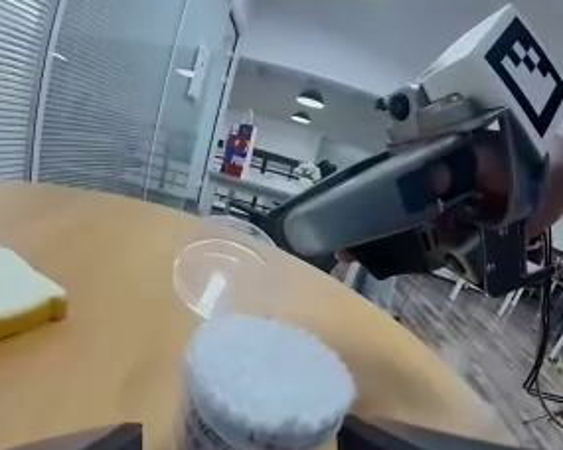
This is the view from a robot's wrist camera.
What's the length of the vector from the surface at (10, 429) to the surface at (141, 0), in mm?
1818

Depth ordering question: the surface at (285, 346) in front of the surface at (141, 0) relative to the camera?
Yes

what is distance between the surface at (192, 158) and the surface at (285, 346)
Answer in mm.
3119

